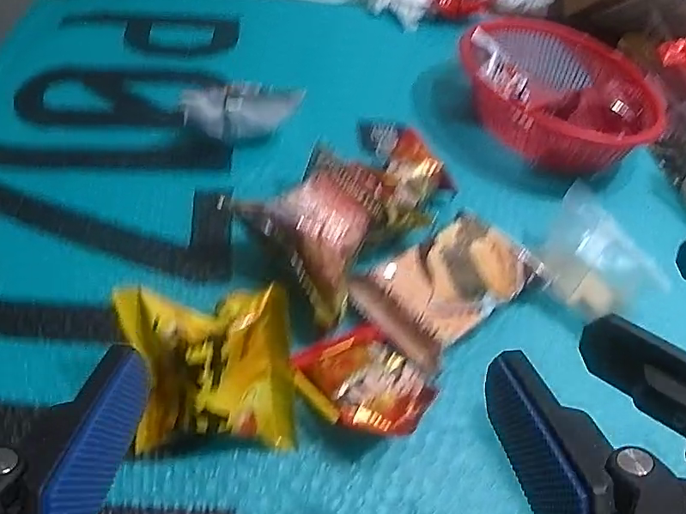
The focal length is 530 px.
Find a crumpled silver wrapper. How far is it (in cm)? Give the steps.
Location: (236, 110)
Edges: (182, 113), (294, 113)
Apparent size = 294 - 182 = 112 px
Real size: about 7.1 cm
Distance = focal length * real size / apparent size = 530 * 7.1 / 112 = 33.6 cm
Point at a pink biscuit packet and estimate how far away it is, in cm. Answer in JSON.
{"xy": [444, 286], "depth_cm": 25.8}
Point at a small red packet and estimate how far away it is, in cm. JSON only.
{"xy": [371, 389], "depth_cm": 21.1}
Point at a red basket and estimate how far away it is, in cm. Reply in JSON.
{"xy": [564, 101], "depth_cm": 37.2}
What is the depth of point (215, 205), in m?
0.31
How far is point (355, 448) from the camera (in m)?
0.21
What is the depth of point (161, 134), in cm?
34.5
